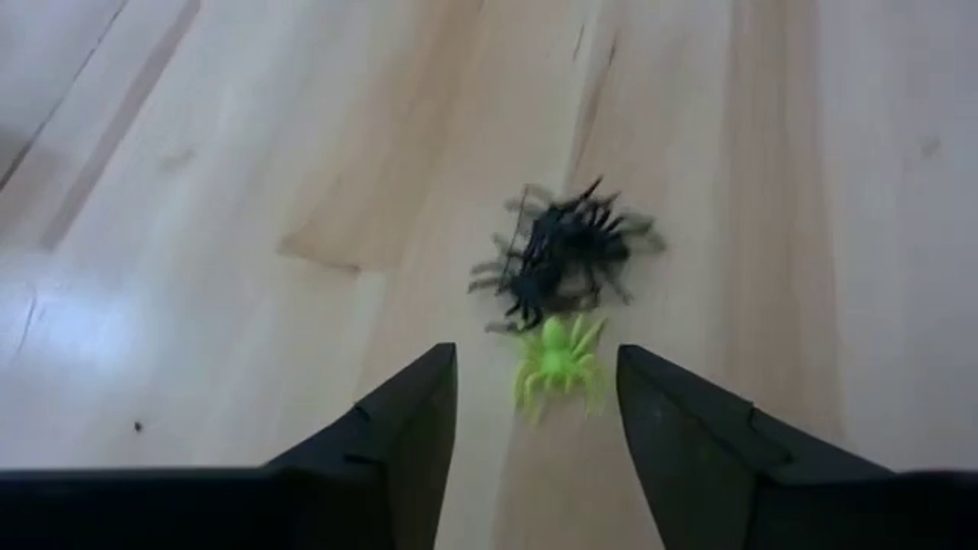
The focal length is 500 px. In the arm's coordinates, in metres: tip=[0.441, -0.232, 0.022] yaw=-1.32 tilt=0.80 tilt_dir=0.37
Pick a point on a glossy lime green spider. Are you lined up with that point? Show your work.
Glossy lime green spider: pixel (558, 362)
Spot straight below the gripper: (542, 386)
Gap right in the picture ≈ 0.004 m
Gap up in the picture ≈ 0.005 m
Picture right, in the arm's axes = (cos(yaw), sin(yaw)) = (cos(-1.32), sin(-1.32)) = (0.248, -0.969)
Picture up, in the arm's axes = (-sin(yaw), cos(yaw)) = (0.969, 0.248)
Move = gap right × picture right + gap up × picture up = 0.004 × (0.248, -0.969) + 0.005 × (0.969, 0.248) = (0.006, -0.003) m
Goal = tip + move = (0.441, -0.232) + (0.006, -0.003) = (0.447, -0.235) m
Distance to move = √(0.006² + (-0.003)²) = 0.007 m
Lined up (within 0.02 m)? 0.007 < 0.02, so yes
